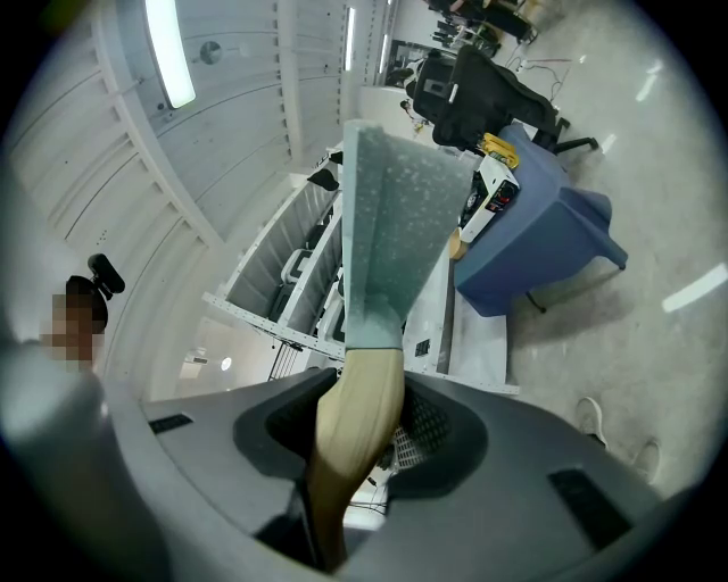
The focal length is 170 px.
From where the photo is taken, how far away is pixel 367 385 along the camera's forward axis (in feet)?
0.219

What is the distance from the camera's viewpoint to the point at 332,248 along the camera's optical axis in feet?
4.458

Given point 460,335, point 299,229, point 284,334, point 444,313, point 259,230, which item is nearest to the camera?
point 284,334

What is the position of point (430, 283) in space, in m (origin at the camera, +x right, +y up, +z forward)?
(0.439, 0.033, 1.119)

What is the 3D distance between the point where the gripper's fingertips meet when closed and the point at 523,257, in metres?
0.693

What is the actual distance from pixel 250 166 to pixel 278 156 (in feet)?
1.971

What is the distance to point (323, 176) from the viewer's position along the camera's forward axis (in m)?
1.251

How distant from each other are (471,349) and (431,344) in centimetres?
56.0

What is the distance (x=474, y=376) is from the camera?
0.986 m

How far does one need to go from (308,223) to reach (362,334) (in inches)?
73.63

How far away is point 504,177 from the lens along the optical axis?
423 millimetres

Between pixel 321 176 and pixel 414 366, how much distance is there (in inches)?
61.15

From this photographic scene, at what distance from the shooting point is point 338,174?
192.2cm

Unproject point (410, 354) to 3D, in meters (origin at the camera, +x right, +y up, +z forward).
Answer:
(0.285, -0.423, 1.046)

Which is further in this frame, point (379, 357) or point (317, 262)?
point (317, 262)

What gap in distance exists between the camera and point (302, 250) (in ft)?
3.980

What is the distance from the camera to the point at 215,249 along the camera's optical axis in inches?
61.05

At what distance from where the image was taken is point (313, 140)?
101.42 inches

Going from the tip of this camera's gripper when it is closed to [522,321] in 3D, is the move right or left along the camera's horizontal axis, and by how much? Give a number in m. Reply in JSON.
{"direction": "right", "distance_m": 1.036}

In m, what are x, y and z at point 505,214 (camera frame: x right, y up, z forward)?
(0.513, 0.272, 0.498)

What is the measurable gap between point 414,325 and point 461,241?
24.97 inches

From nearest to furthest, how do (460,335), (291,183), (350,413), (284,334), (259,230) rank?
(350,413), (284,334), (460,335), (259,230), (291,183)

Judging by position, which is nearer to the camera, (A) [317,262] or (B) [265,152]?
(A) [317,262]

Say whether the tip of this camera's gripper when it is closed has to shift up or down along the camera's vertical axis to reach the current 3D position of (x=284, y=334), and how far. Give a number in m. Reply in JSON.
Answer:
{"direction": "down", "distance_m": 0.177}

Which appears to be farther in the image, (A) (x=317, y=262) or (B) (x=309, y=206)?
(B) (x=309, y=206)

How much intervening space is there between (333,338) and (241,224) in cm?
192.1

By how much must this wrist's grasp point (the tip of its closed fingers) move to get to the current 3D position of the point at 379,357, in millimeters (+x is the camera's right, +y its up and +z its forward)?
(13, 22, -34)
